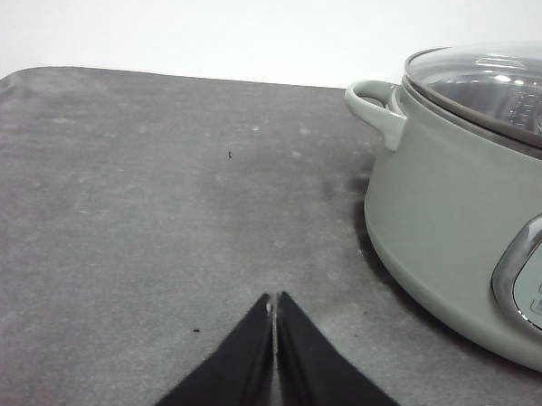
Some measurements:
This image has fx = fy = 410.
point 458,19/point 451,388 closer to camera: point 451,388
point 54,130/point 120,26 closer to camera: point 54,130
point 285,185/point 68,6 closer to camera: point 285,185
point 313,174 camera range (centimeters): 44.7
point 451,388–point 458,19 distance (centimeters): 64.3
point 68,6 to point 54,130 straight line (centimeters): 28.6
